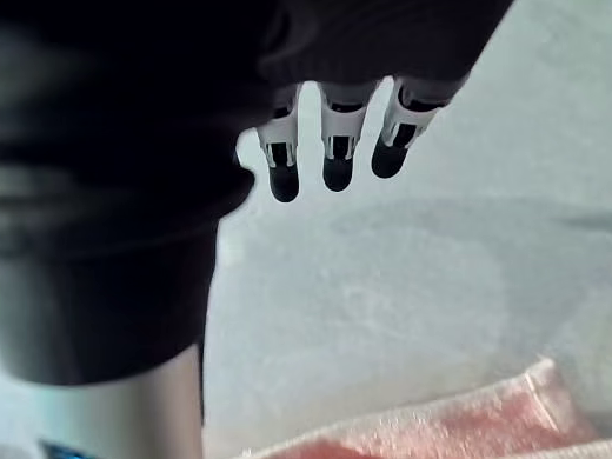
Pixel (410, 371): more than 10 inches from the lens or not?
no

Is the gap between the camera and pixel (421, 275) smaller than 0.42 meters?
yes

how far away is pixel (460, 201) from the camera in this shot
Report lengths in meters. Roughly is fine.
Roughly 0.25 meters.

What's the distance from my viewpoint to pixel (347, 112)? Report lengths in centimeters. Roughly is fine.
Looks like 13 centimeters.

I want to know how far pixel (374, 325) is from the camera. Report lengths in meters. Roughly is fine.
0.22 meters from the camera.

